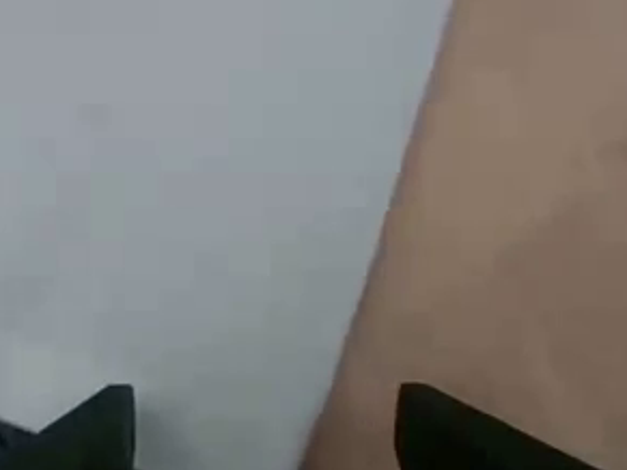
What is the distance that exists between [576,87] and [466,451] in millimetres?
74

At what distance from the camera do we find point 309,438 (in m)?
0.12

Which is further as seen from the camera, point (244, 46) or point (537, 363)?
point (244, 46)

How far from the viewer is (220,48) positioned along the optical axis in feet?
0.46

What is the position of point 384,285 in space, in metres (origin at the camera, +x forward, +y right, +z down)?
(0.124, 0.012, 0.009)

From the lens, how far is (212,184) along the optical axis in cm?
13.2

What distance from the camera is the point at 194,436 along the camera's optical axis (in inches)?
4.57

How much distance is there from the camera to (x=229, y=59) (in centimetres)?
13.9

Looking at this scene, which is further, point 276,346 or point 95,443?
point 276,346

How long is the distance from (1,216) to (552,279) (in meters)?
0.10

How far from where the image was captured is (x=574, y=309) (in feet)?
0.40

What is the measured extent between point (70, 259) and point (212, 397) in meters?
0.04

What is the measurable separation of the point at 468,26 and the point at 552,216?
39mm

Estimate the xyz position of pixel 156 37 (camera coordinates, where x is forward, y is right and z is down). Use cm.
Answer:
(14.2, -3.2, -4.0)

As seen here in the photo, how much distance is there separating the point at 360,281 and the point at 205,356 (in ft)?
0.10

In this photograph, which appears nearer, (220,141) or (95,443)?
(95,443)

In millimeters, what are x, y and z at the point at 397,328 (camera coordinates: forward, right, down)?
(122, 14, 16)

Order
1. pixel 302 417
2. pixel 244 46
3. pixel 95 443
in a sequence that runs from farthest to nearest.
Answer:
pixel 244 46, pixel 302 417, pixel 95 443

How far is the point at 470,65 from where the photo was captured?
135 millimetres

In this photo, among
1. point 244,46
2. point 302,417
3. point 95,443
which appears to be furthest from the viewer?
point 244,46

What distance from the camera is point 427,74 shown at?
0.13m

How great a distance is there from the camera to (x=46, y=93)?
14.0 centimetres

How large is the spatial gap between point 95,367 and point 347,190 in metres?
0.06
